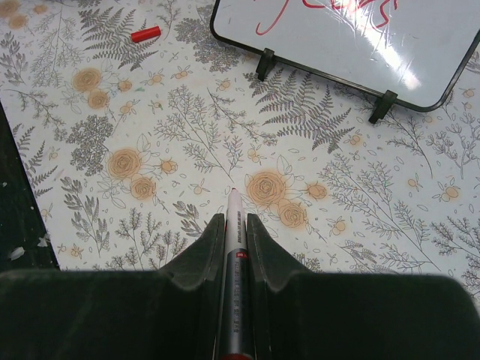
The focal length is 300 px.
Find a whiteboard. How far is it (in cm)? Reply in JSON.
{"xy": [407, 48], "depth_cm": 31.9}
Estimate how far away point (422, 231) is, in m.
0.306
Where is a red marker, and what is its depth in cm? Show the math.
Pixel: (151, 33)
Edge pixels: (132, 38), (159, 30)
Span in pixels = √((159 - 132)² + (38 - 30)²) = 28 px
True span ≈ 4.0 cm
Distance from the camera = focal length × true span / span in pixels = 300 × 4.0 / 28 = 42.9 cm
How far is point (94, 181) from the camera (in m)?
0.344
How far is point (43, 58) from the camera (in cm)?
41.9
